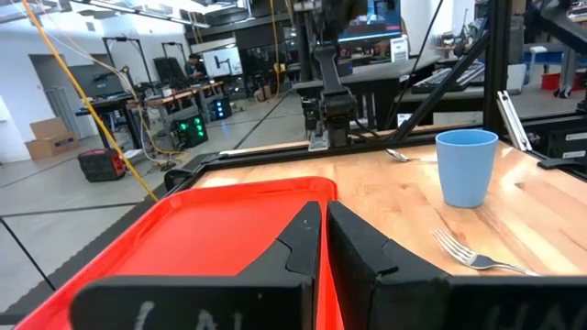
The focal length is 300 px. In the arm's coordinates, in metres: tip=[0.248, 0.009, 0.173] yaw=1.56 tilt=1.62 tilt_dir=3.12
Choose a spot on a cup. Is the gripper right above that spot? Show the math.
Cup: at (466, 167)
Going straight down, the gripper lands: below the image
Offset right in the image: about 0.206 m
Offset up in the image: about 0.287 m
Image right, in the arm's axes = (cos(yaw), sin(yaw)) = (cos(1.56), sin(1.56)) = (0.011, 1.000)
Image up, in the arm's axes = (-sin(yaw), cos(yaw)) = (-1.000, 0.011)
Move = offset right * image right + offset up * image up = 0.206 * (0.011, 1.000) + 0.287 * (-1.000, 0.011) = (-0.285, 0.209) m
Target = tip + move = (0.248, 0.009) + (-0.285, 0.209) = (-0.037, 0.218) m
Length of the move = sqrt((-0.285)^2 + 0.209^2) = 0.353 m
Lined up (within 0.02 m)? 0.353 >= 0.02, so no
